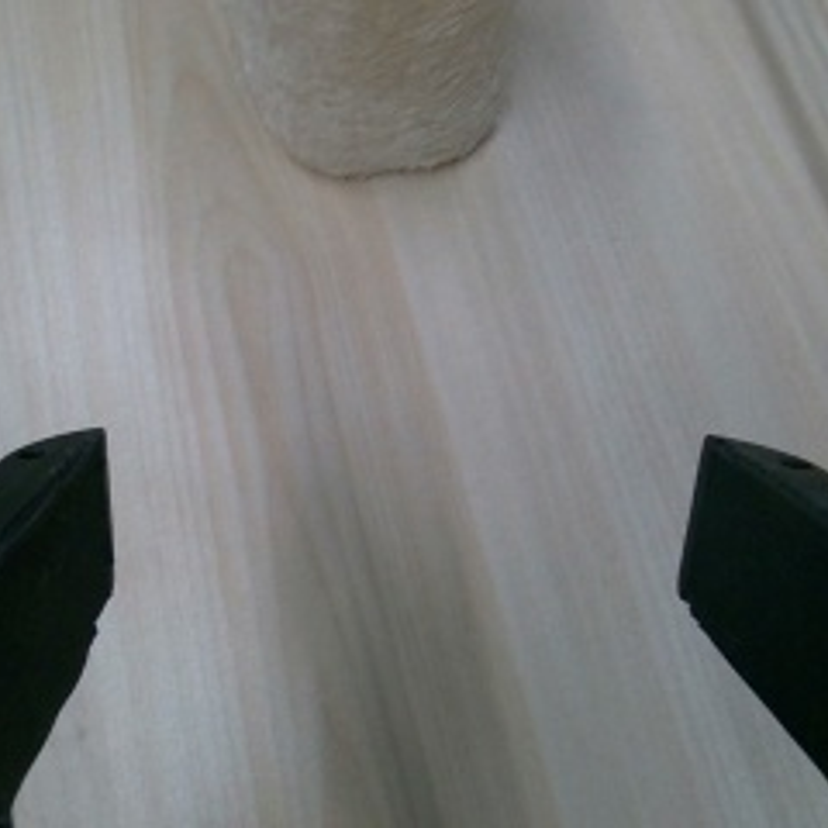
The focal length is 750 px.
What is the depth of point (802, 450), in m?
0.159
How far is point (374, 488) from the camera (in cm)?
16.1
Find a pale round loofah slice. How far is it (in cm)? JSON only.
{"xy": [370, 74], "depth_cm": 14.5}
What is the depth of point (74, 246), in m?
0.177
